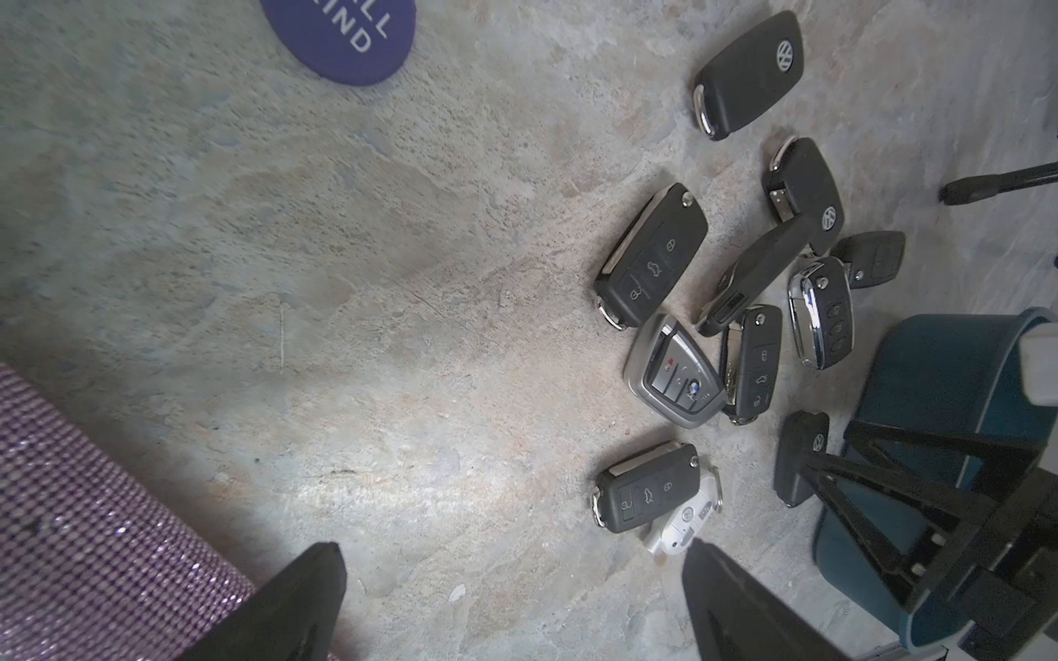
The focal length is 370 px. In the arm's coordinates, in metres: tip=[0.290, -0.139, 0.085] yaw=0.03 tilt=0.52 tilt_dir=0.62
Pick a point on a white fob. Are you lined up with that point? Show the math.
White fob: pixel (674, 529)
Spot straight below the gripper: (444, 439)
Error right in the image: about 0.130 m
Error up in the image: about -0.074 m
Image right, in the arm's axes = (cos(yaw), sin(yaw)) = (cos(0.03), sin(0.03)) = (1.000, 0.030)
Image up, in the arm's axes = (-sin(yaw), cos(yaw)) = (-0.030, 1.000)
Move = error right * image right + error up * image up = 0.130 * (1.000, 0.030) + (-0.074) * (-0.030, 1.000) = (0.132, -0.070) m
Goal = tip + move = (0.290, -0.139) + (0.132, -0.070) = (0.422, -0.209) m
Length of the move = sqrt(0.132^2 + (-0.070)^2) = 0.149 m
Lined up (within 0.02 m)? 0.149 >= 0.02, so no
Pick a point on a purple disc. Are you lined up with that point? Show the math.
Purple disc: pixel (350, 37)
Spot straight below the gripper: (444, 439)
Error right in the image: about -0.026 m
Error up in the image: about 0.136 m
Image right, in the arm's axes = (cos(yaw), sin(yaw)) = (cos(0.03), sin(0.03)) = (1.000, 0.030)
Image up, in the arm's axes = (-sin(yaw), cos(yaw)) = (-0.030, 1.000)
Move = error right * image right + error up * image up = -0.026 * (1.000, 0.030) + 0.136 * (-0.030, 1.000) = (-0.030, 0.135) m
Goal = tip + move = (0.290, -0.139) + (-0.030, 0.135) = (0.260, -0.004) m
Length of the move = sqrt((-0.030)^2 + 0.135^2) = 0.138 m
Lined up (within 0.02 m)? 0.138 >= 0.02, so no
